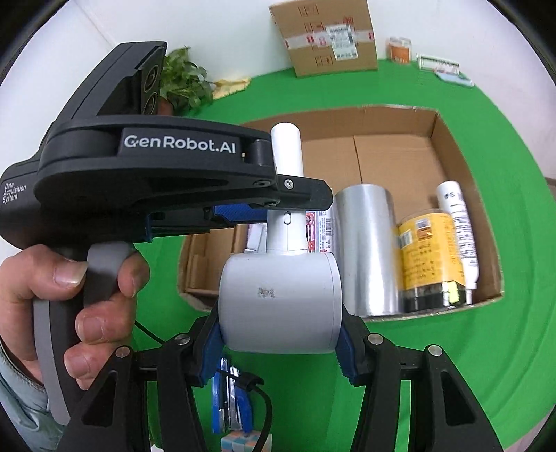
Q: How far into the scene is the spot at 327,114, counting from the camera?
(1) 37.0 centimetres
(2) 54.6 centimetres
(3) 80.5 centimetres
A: 1
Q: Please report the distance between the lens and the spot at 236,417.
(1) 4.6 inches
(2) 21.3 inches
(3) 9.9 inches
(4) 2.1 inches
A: 3
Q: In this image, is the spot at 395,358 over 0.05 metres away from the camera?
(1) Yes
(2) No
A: 1
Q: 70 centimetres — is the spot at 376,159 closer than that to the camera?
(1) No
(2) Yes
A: 2
